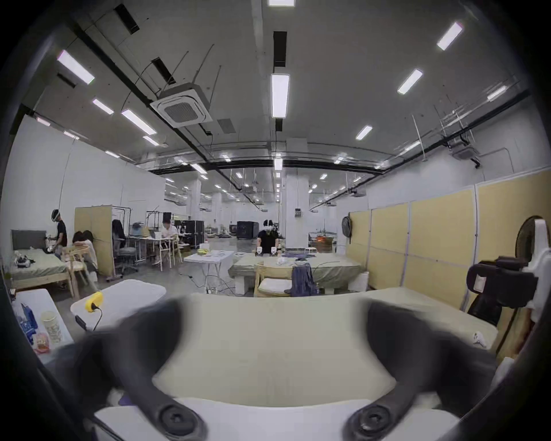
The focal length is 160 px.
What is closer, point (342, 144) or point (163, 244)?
point (163, 244)

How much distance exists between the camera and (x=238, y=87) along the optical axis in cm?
385.9

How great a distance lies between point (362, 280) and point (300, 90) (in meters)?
5.40

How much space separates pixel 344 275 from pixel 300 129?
21.120 feet

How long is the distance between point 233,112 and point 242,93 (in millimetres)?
1149

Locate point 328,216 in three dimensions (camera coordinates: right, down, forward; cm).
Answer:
(282.1, -28.0, 846.3)

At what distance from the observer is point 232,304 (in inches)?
43.00

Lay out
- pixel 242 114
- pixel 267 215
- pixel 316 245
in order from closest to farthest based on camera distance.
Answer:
pixel 242 114 → pixel 316 245 → pixel 267 215

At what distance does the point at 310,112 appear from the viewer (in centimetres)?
514.9

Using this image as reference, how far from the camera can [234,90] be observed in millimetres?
3956

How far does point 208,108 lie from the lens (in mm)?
2754

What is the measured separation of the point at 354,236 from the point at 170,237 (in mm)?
4274

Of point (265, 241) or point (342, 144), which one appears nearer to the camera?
point (265, 241)

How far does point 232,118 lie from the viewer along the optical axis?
5.53 m

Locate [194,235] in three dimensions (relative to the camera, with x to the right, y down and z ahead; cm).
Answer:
(-342.2, 60.6, 637.5)

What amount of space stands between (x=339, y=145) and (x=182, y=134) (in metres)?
7.14

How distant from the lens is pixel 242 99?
443.5 cm

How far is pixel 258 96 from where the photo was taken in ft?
14.22

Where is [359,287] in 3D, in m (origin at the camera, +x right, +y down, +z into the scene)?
(1.315, 1.035, 2.215)

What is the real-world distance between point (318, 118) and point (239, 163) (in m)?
3.78

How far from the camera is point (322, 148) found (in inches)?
301.87

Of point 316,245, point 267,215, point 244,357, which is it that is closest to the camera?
point 244,357

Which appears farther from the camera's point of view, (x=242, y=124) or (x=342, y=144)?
(x=342, y=144)
